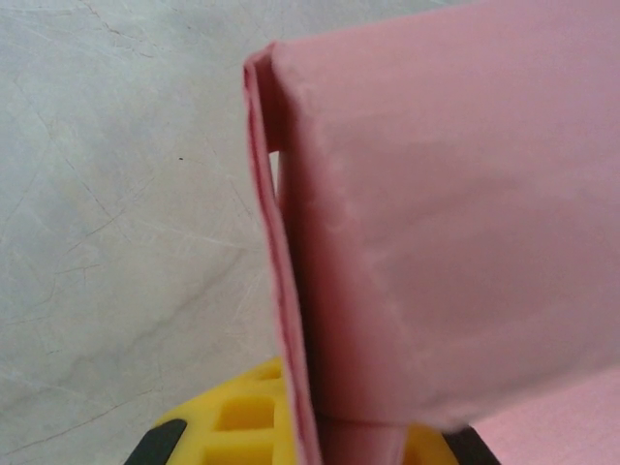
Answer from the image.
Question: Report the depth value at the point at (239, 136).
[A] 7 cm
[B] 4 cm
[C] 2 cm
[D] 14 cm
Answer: [D]

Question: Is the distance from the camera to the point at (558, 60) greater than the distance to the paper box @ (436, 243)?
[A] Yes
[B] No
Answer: [A]

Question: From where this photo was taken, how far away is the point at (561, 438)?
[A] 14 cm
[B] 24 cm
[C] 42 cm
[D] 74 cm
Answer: [A]

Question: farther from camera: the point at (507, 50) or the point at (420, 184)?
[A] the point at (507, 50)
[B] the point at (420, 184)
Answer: [A]

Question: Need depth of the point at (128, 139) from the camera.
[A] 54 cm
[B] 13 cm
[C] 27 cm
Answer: [B]

